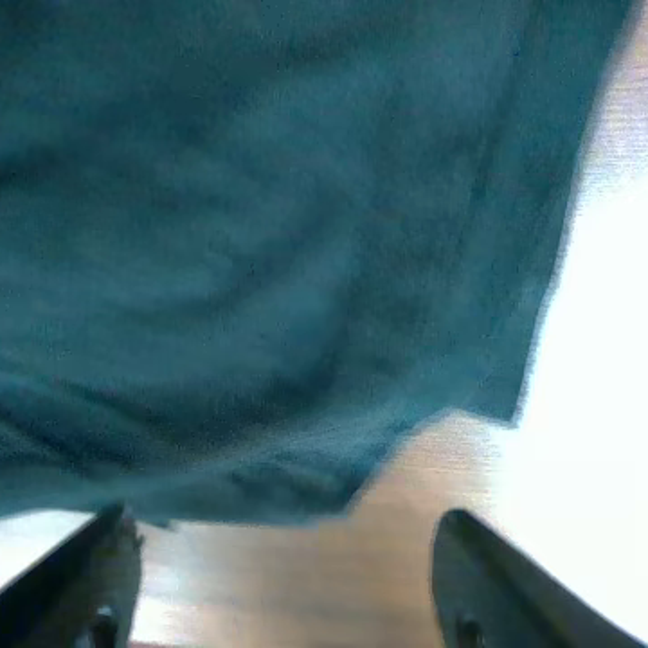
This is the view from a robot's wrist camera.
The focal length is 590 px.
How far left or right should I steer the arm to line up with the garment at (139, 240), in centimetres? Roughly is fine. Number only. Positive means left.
+5
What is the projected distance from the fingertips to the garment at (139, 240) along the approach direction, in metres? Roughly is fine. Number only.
0.12
